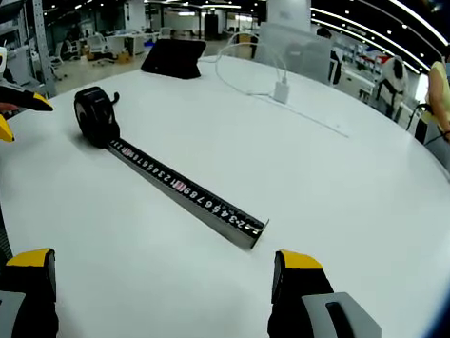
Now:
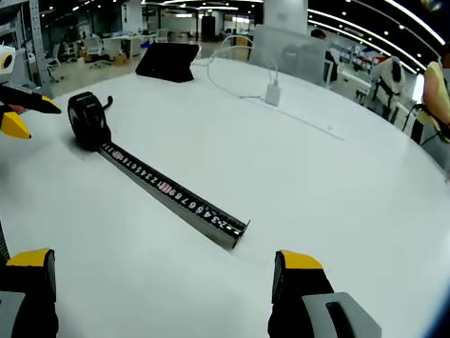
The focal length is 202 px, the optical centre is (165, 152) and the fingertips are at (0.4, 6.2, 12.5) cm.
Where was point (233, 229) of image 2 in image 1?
[252, 229]
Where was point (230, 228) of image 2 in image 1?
[249, 228]
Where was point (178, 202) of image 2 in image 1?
[193, 201]
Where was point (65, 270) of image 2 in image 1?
[67, 269]
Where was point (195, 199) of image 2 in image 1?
[211, 198]
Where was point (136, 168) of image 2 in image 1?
[148, 165]
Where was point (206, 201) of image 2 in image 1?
[223, 200]
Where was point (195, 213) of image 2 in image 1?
[212, 213]
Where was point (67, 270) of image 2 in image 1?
[69, 269]
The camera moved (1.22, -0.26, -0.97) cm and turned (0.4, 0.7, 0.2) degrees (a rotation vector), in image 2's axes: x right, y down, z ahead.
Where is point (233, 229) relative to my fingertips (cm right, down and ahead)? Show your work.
Same point in image 1: (252, 229)
Lens distortion: too large to triangulate
Depth by eye ≈ 17.3 cm
Right of the camera ≈ 6.4 cm
Down from the camera ≈ 7.3 cm
From the fingertips = (right, down, depth) − fingertips = (6.4, 7.3, 17.3) − (0.4, 6.2, 12.5) = (6.0, 1.1, 4.8) cm
Between the fingers? no
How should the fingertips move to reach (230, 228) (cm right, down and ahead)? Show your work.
Same point in image 1: (249, 228)
Lens distortion: too large to triangulate
Depth by eye ≈ 17.4 cm
Right of the camera ≈ 6.1 cm
Down from the camera ≈ 7.2 cm
From the fingertips = (right, down, depth) − fingertips = (6.1, 7.2, 17.4) − (0.4, 6.2, 12.5) = (5.7, 1.0, 4.9) cm
Between the fingers? no
